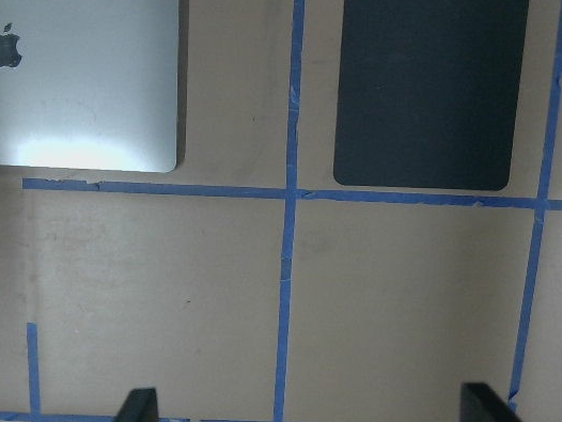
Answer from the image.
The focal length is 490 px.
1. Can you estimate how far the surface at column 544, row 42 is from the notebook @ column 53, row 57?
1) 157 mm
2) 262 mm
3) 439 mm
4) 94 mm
3)
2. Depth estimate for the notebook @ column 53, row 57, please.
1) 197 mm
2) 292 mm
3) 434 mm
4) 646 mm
3)
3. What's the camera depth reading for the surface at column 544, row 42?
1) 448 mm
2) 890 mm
1)
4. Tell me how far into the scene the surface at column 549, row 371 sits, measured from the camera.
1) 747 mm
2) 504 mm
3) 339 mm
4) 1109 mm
2)
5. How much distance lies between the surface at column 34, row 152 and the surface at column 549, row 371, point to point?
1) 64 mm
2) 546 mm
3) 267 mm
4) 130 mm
2)
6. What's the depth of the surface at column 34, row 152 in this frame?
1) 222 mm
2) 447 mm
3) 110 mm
2)
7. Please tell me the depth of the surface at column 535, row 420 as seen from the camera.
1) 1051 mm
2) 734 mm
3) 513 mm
3)
